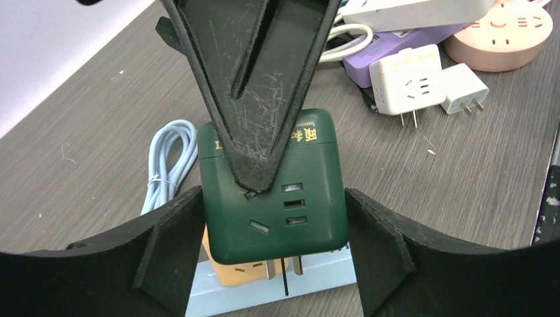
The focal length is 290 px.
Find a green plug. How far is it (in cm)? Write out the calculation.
Position in the image: (273, 191)
Opposite edges: (203, 195), (341, 177)
Size in pixels = √((341 - 203)² + (195 - 177)²) = 139 px
Actual size ≈ 5.4 cm
Distance = focal length × actual size / size in pixels = 290 × 5.4 / 139 = 11.3 cm
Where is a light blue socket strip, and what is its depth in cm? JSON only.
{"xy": [317, 281], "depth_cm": 22.8}
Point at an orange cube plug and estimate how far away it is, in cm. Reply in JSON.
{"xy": [234, 271], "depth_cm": 21.5}
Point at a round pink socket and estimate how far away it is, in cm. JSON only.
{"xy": [502, 30], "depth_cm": 32.1}
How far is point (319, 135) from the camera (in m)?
0.108
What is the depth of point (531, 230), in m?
0.240
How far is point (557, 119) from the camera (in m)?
0.285
